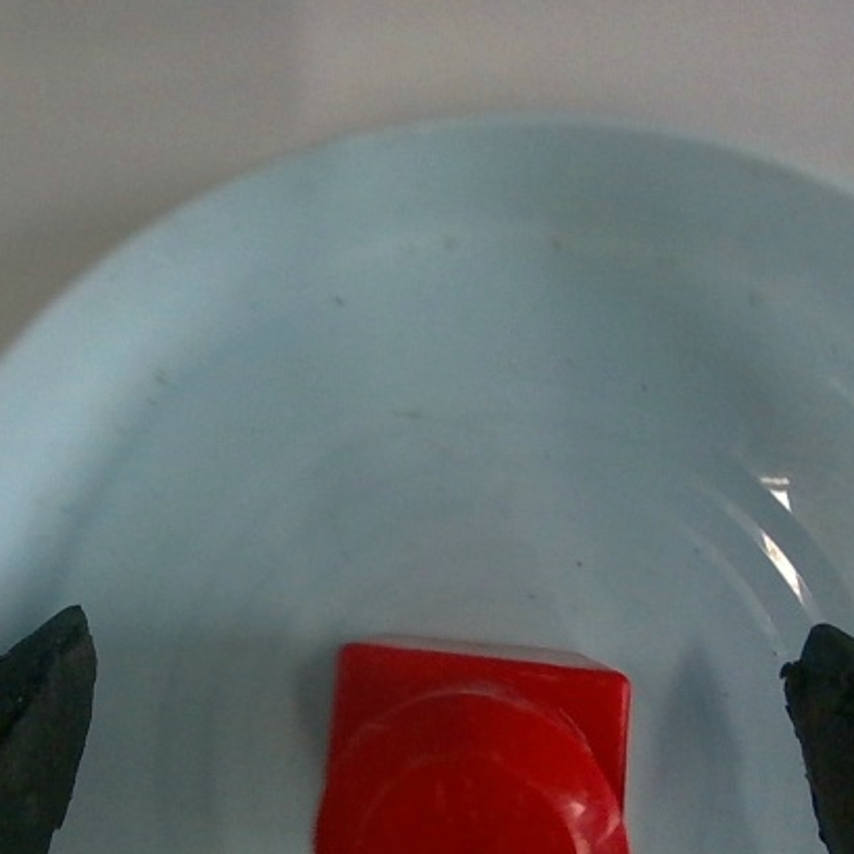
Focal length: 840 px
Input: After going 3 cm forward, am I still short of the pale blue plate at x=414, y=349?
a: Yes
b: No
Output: a
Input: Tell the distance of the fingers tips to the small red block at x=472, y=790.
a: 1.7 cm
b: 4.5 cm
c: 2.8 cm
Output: c
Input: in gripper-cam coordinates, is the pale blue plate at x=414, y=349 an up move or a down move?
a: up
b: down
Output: a
